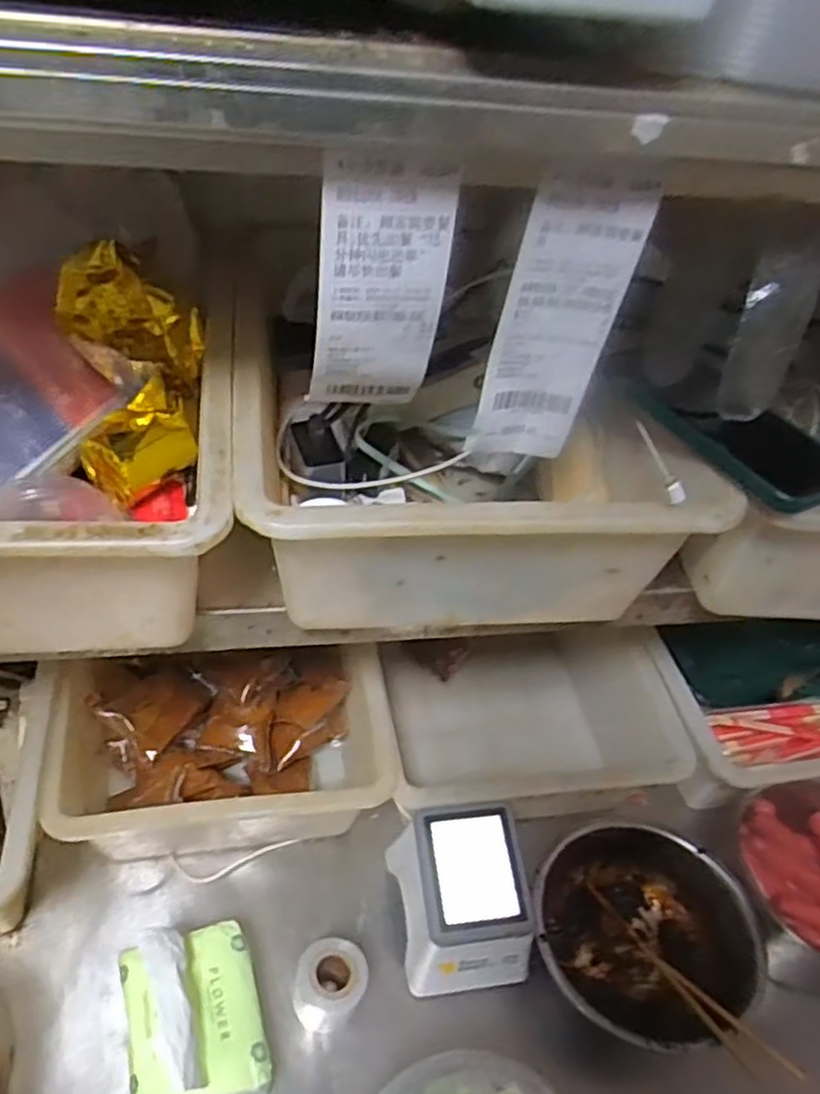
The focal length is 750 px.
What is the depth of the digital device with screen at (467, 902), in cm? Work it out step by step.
Edge pixels: (443, 808), (475, 991)
Real size ~ 15.2 cm
Size in the image = sqrt((475 - 443)**2 + (991 - 808)**2) = 186 px
Depth = focal length * real size / size in the image = 750 * 15.2 / 186 = 61.3 cm
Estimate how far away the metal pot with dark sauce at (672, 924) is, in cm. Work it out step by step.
Edge pixels: (536, 943), (765, 943)
Real size ~ 19.1 cm
Size in the image = 765 - 536 = 229 px
Depth = focal length * real size / size in the image = 750 * 19.1 / 229 = 62.6 cm
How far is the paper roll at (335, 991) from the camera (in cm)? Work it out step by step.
Edge pixels: (330, 936), (330, 1032)
Real size ~ 7.4 cm
Size in the image = 1032 - 936 = 96 px
Depth = focal length * real size / size in the image = 750 * 7.4 / 96 = 57.8 cm
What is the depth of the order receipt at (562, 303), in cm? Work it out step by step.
Edge pixels: (602, 184), (518, 456)
Real size ~ 13.6 cm
Size in the image = sqrt((602 - 518)**2 + (456 - 184)**2) = 285 px
Depth = focal length * real size / size in the image = 750 * 13.6 / 285 = 35.8 cm
